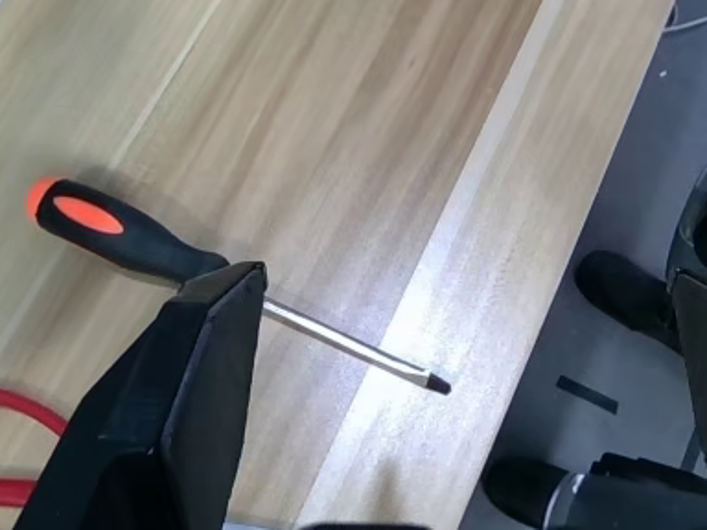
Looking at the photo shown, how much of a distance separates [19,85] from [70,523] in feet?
1.01

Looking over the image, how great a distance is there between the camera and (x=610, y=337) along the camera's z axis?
822 millimetres

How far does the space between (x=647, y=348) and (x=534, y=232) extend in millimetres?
608

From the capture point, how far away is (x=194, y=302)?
0.356 feet

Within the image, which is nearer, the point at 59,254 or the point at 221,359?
the point at 221,359

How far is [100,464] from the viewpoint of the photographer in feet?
0.27

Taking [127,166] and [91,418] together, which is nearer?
[91,418]

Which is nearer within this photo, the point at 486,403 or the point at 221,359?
the point at 221,359

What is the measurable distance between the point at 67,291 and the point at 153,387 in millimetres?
230

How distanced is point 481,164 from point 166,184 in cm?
13.1

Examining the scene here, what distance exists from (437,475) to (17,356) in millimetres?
171

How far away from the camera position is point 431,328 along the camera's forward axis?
0.27m

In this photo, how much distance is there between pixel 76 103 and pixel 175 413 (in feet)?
0.90

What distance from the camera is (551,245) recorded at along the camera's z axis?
27.6 cm

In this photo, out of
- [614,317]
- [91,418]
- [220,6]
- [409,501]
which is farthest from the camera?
[614,317]

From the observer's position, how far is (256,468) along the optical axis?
0.885 ft

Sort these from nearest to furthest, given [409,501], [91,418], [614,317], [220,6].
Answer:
[91,418] → [409,501] → [220,6] → [614,317]

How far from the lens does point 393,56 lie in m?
0.31

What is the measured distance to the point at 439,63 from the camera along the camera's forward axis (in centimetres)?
30.8

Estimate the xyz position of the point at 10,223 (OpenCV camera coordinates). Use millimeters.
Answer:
(-142, -18, 316)

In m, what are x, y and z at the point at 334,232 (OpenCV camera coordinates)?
(-0.007, -0.013, 0.292)

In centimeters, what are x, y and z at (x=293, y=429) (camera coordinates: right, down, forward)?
(-2.2, 6.0, 27.2)

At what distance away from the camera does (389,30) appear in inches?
12.46
